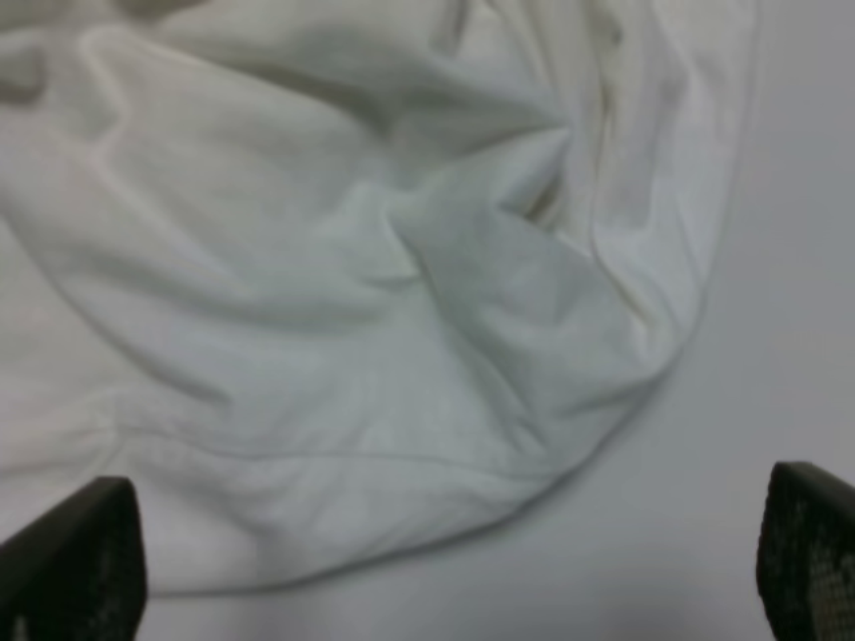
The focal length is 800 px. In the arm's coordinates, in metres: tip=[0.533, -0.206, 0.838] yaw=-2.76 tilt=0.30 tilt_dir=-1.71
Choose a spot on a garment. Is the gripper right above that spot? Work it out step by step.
Garment: at (352, 263)
Spot straight below the gripper: (398, 413)
Gap right in the image ~ -0.011 m
Gap up in the image ~ 0.035 m
Image right, in the arm's axes = (cos(yaw), sin(yaw)) = (cos(-2.76), sin(-2.76)) = (-0.928, -0.372)
Image up, in the arm's axes = (-sin(yaw), cos(yaw)) = (0.372, -0.928)
Move = gap right * image right + gap up * image up = -0.011 * (-0.928, -0.372) + 0.035 * (0.372, -0.928) = (0.023, -0.028) m
New position = tip + move = (0.533, -0.206) + (0.023, -0.028) = (0.556, -0.234) m
Distance to move = sqrt(0.023**2 + (-0.028)**2) = 0.036 m
Lined up (within 0.02 m)? 0.036 >= 0.02, so no
